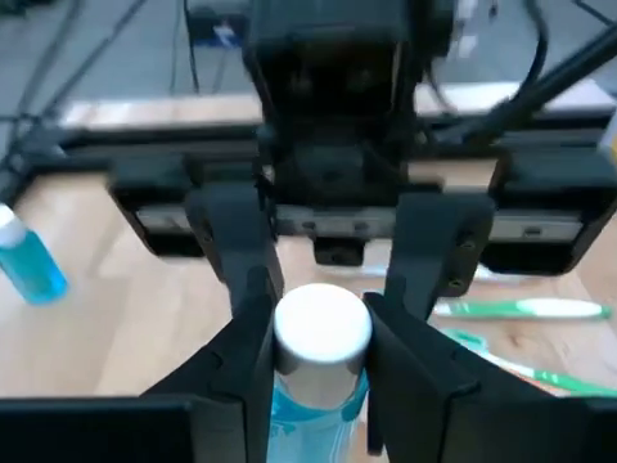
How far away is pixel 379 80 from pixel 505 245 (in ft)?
0.261

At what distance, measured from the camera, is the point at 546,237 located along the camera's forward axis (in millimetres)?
160

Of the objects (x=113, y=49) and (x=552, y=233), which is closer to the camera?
(x=552, y=233)

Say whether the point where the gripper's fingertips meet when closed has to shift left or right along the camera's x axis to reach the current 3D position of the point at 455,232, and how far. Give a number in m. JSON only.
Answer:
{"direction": "right", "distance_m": 0.047}

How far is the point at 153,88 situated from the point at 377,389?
113.40 inches

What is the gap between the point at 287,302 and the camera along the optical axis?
97 mm

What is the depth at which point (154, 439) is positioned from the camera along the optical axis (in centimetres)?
3.5

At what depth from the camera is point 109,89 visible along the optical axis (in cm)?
261.8

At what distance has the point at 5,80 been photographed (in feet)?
9.376

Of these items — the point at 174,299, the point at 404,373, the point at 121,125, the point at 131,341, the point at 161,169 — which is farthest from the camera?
the point at 121,125

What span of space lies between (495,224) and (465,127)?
0.372 meters

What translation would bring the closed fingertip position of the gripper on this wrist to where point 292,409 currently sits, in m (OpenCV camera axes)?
(-0.005, 0.023, -0.009)

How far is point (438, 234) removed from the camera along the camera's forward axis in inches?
5.65

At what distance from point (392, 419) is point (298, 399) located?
2.5 centimetres

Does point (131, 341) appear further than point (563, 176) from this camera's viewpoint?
Yes

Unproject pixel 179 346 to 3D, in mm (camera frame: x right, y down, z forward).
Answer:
(-100, 89, 313)

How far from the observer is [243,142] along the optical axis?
502mm

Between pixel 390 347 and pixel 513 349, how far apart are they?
0.887 ft

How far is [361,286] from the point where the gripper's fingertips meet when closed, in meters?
0.249

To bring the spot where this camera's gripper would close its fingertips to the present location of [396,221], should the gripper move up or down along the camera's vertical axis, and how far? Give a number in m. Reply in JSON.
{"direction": "up", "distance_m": 0.024}

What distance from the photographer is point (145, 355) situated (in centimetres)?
30.8

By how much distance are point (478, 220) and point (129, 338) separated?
28.0 centimetres

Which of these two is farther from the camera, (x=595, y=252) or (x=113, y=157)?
(x=113, y=157)

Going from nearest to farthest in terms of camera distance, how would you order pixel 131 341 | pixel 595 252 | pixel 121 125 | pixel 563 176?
1. pixel 563 176
2. pixel 131 341
3. pixel 595 252
4. pixel 121 125

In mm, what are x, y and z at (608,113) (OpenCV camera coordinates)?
(351, -138, 514)

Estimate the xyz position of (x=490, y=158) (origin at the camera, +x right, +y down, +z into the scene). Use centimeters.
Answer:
(20.0, -8.0, 47.7)

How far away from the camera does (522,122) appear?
0.458 meters
